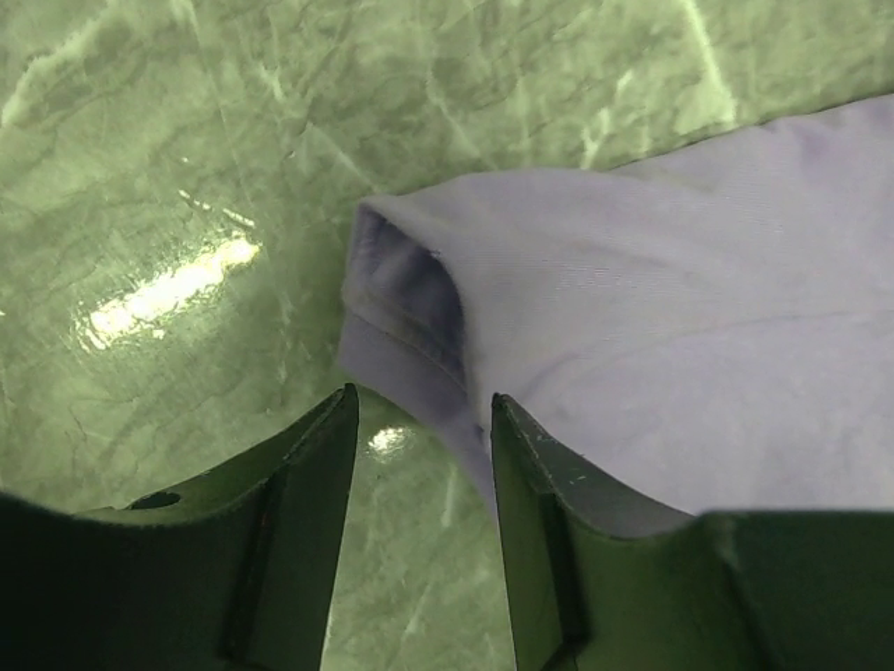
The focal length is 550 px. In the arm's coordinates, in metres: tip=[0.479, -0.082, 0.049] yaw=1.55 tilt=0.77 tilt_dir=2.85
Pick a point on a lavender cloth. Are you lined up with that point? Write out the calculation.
Lavender cloth: pixel (685, 308)
Spot straight below the gripper: (403, 378)
Offset right in the image ≈ 0.106 m
Offset up in the image ≈ 0.021 m
Image right, in the arm's axes = (cos(yaw), sin(yaw)) = (cos(1.55), sin(1.55)) = (0.021, 1.000)
Image up, in the arm's axes = (-sin(yaw), cos(yaw)) = (-1.000, 0.021)
Move = offset right * image right + offset up * image up = 0.106 * (0.021, 1.000) + 0.021 * (-1.000, 0.021) = (-0.019, 0.106) m
Target = tip + move = (0.479, -0.082) + (-0.019, 0.106) = (0.460, 0.024) m
Distance to move = sqrt((-0.019)^2 + 0.106^2) = 0.108 m
Lined up (within 0.02 m)? 0.108 >= 0.02, so no
